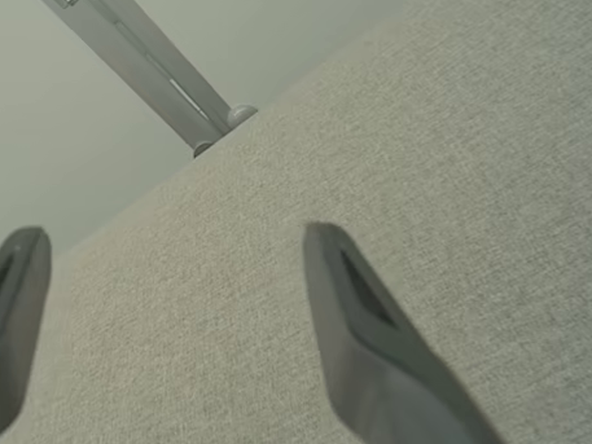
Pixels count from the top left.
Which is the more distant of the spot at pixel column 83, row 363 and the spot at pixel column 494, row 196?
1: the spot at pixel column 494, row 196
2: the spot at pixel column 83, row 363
2: the spot at pixel column 83, row 363
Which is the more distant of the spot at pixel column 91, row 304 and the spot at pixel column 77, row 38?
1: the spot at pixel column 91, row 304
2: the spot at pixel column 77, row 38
2: the spot at pixel column 77, row 38
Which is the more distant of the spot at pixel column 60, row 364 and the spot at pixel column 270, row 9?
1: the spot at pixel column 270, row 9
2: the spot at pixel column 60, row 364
1: the spot at pixel column 270, row 9
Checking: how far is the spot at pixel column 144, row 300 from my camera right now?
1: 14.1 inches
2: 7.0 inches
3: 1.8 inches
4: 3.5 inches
1: 14.1 inches
